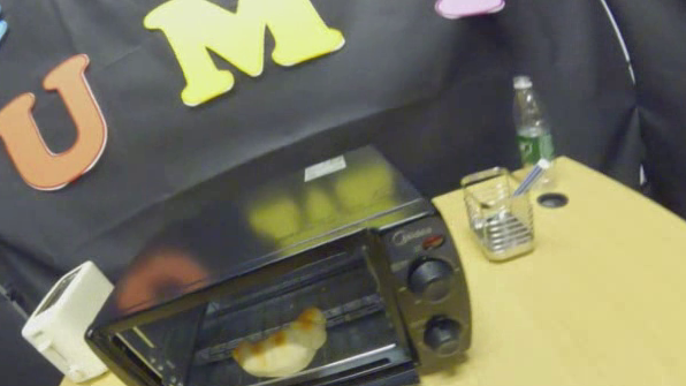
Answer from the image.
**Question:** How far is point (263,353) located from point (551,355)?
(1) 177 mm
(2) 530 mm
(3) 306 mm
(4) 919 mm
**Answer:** (3)

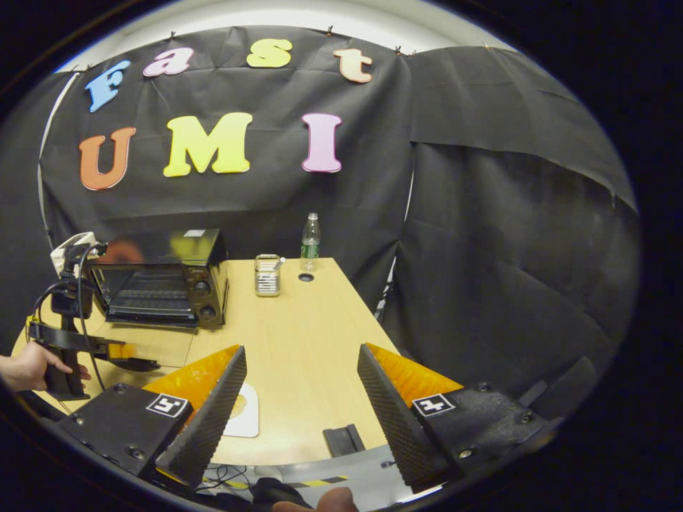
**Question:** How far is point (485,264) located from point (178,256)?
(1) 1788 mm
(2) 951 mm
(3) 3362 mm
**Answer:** (2)

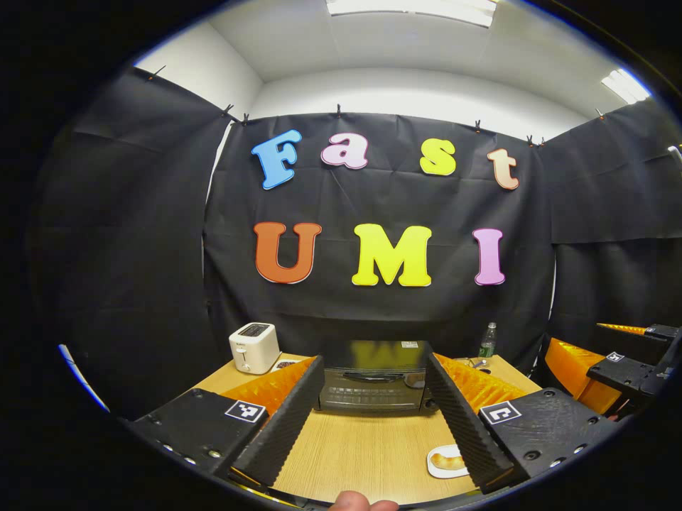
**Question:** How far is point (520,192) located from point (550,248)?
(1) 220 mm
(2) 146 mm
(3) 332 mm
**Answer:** (3)

